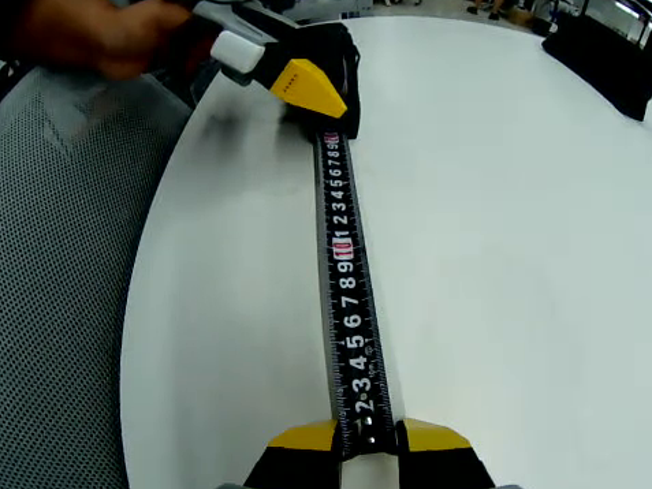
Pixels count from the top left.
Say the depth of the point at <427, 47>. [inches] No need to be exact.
13 in

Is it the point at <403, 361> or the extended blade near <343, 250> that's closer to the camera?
the point at <403, 361>

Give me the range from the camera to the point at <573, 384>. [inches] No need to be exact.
4 in

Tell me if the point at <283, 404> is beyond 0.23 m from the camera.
no

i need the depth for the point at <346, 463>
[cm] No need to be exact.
10 cm

